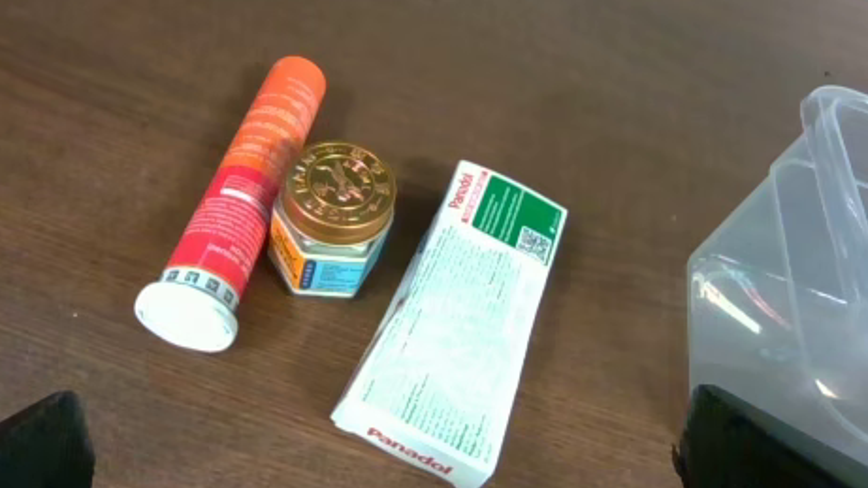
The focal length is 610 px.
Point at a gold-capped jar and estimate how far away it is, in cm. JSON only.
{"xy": [334, 213], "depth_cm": 20.4}
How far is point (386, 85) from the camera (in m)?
0.328
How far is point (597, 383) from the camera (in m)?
0.245
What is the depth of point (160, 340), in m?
0.216
